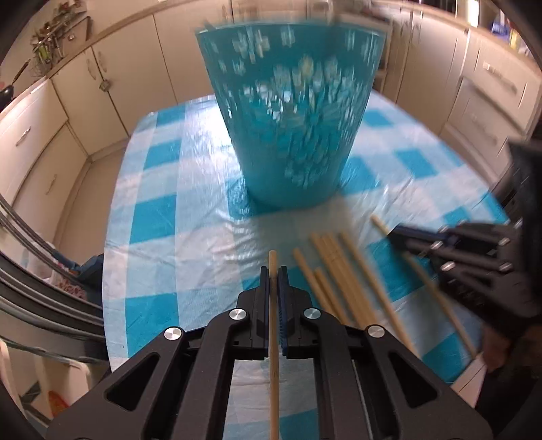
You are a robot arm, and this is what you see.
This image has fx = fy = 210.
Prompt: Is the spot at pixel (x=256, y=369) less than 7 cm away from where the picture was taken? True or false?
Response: false

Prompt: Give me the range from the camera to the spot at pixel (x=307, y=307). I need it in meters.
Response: 0.086 m

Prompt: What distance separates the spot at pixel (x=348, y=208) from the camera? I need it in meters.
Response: 0.192 m

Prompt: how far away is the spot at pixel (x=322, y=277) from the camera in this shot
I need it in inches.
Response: 6.0 in

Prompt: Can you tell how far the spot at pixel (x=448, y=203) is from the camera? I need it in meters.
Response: 0.184 m

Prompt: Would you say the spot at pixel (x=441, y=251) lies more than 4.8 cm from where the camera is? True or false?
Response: true

